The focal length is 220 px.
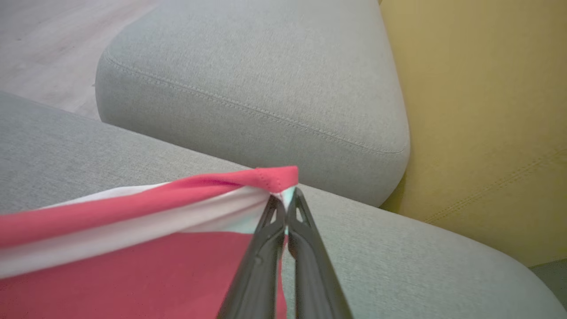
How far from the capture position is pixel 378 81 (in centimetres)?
42.6

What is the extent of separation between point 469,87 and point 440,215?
0.223 meters

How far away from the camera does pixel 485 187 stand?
30.6 centimetres

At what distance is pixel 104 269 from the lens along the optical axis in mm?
136

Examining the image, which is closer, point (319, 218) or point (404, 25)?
point (319, 218)

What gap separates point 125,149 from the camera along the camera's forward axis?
20.3cm

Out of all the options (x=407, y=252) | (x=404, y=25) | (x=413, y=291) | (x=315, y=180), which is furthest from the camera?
(x=404, y=25)

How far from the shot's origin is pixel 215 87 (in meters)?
0.325

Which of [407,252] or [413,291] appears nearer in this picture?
[413,291]

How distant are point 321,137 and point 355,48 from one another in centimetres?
27.7

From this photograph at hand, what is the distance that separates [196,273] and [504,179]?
1.281ft

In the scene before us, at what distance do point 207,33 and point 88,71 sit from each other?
70.7 cm

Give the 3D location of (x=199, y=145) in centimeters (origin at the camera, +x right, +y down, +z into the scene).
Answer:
(-13.9, -5.2, 35.6)

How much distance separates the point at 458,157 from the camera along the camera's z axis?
34.2cm

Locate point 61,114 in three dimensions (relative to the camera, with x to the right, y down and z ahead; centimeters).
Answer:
(-22.9, -6.4, 21.4)

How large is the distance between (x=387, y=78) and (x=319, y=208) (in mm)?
382

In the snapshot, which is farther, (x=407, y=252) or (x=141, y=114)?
(x=141, y=114)

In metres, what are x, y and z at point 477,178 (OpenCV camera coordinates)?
(0.285, 0.001, 0.313)

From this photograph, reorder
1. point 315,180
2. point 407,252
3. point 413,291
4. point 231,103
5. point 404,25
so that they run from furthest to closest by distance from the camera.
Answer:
point 404,25, point 315,180, point 231,103, point 407,252, point 413,291

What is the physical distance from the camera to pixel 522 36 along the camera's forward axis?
0.930 ft

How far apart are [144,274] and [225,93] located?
0.261 metres

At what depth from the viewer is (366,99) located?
1.243ft

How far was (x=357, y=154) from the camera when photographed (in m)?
0.349
